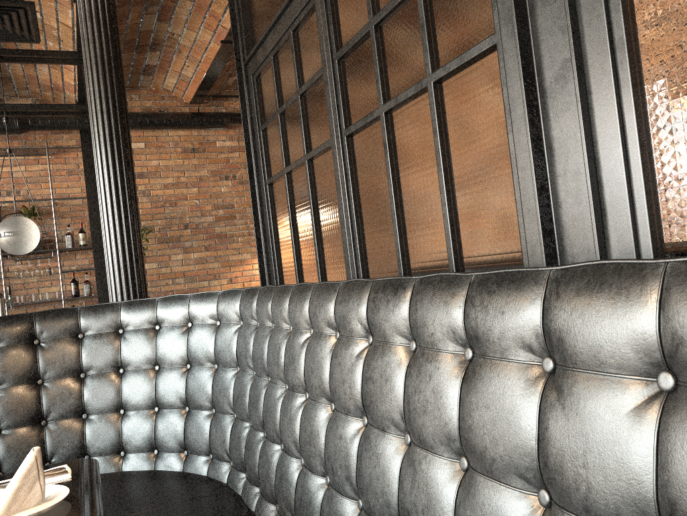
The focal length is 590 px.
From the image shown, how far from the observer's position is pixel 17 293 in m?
6.85

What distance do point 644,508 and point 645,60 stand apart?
85 cm

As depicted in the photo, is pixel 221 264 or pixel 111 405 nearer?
pixel 111 405

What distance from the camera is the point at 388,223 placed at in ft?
6.97

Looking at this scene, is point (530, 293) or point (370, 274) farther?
point (370, 274)

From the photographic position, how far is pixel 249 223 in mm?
7593

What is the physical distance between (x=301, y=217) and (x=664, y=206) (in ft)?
6.48

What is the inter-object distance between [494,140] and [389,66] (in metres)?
0.61

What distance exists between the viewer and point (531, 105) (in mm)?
1376

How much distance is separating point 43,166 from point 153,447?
222 inches

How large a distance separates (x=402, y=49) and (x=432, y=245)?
0.64m

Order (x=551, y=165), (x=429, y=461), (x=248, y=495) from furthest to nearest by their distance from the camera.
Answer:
1. (x=248, y=495)
2. (x=551, y=165)
3. (x=429, y=461)

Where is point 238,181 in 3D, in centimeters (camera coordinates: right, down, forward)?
(-134, -97, 757)

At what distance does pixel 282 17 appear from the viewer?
9.25ft

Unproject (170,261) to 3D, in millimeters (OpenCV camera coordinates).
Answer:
(-2082, 44, 7169)

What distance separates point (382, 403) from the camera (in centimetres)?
118

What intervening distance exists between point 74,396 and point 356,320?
1772 mm

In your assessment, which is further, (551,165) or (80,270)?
(80,270)

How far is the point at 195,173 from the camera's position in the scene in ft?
24.1

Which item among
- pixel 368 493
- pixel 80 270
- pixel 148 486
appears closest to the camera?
pixel 368 493

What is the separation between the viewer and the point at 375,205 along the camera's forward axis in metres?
2.20

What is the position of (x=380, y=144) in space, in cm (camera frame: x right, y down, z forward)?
(13, -40, 212)

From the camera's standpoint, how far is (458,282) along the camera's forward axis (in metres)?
1.01
